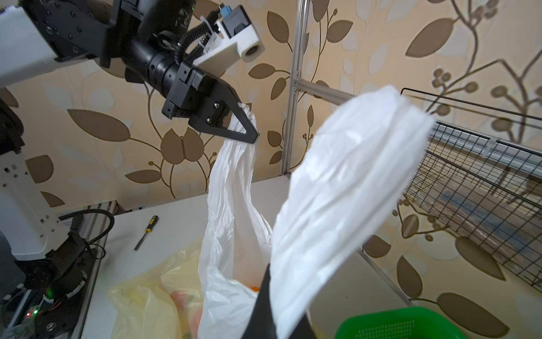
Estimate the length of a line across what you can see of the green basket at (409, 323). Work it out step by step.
Physical size ≈ 21.6 cm
Edges: (343, 322), (450, 322)
Size in the image = 450 − 343 = 107 px
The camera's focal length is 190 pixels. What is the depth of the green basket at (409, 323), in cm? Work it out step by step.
Distance from the camera = focal length × physical size ÷ size in the image = 190 × 21.6 ÷ 107 = 38.4 cm
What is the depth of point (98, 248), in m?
0.573
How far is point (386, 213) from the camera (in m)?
0.065
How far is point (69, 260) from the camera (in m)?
0.427
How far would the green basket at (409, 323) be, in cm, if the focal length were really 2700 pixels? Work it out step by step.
Distance from the camera = focal length × physical size ÷ size in the image = 2700 × 21.6 ÷ 107 = 545.0 cm
